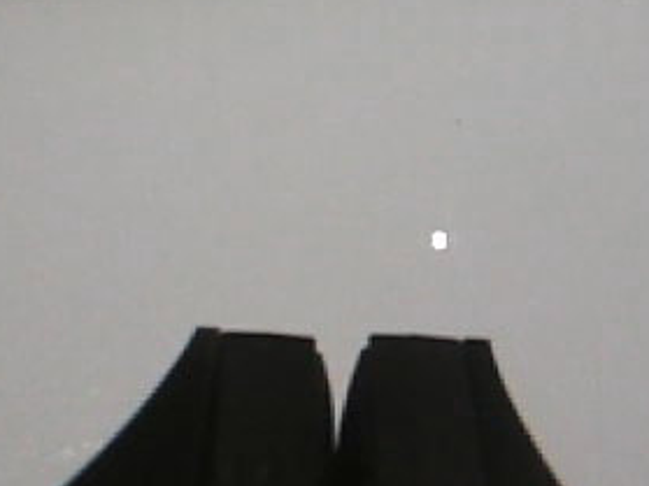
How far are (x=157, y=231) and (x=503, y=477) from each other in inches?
20.25

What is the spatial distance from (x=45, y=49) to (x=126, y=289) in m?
0.283

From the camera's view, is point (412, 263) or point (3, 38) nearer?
point (412, 263)

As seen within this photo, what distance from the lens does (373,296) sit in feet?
1.791

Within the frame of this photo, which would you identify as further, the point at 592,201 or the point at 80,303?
the point at 592,201

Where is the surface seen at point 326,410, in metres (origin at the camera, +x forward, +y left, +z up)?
(0.103, 0.000, -0.015)

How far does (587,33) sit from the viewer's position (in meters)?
0.755

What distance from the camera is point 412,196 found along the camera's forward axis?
613 millimetres

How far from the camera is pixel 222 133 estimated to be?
675mm

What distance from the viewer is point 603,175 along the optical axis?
620 millimetres

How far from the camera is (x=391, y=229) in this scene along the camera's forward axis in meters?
0.588

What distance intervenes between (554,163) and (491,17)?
19.1 cm

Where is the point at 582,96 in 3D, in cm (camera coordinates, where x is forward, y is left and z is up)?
(69.1, -15.8, 9.0)

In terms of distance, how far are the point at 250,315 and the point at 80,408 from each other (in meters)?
0.090

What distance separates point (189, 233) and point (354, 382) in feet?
1.617

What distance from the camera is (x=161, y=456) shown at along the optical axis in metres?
0.094

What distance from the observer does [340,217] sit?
600 mm

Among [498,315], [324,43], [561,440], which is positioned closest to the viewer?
[561,440]

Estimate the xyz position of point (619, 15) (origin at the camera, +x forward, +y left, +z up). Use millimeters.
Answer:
(775, -204, 157)

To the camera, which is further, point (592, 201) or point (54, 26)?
point (54, 26)

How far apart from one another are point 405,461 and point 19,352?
45.7 cm

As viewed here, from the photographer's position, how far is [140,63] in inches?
29.67

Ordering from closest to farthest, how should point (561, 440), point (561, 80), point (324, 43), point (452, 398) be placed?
point (452, 398) → point (561, 440) → point (561, 80) → point (324, 43)
